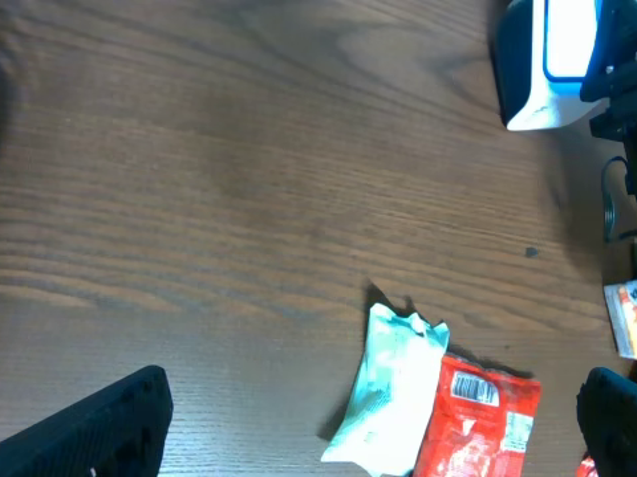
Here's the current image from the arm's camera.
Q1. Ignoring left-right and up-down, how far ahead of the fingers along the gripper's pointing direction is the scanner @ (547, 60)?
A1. 13.5 inches

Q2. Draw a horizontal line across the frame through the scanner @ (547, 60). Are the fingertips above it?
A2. no

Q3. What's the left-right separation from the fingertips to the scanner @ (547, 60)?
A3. 6.2 inches right

